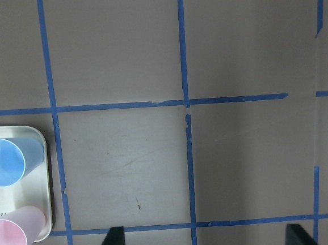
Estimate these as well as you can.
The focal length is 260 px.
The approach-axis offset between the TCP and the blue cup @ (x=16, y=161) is 31.0 centimeters.
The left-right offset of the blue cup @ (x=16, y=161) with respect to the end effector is 31.5 centimeters left.
